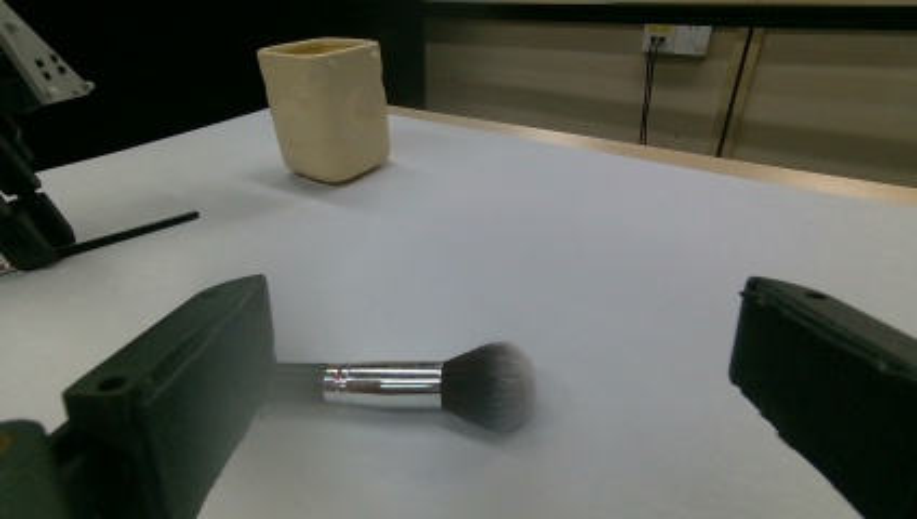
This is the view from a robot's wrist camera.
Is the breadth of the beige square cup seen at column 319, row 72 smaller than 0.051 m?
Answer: no
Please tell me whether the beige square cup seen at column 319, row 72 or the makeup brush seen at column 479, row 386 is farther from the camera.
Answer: That's the beige square cup.
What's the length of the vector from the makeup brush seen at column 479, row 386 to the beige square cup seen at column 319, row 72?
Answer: Best guess: 0.287 m.
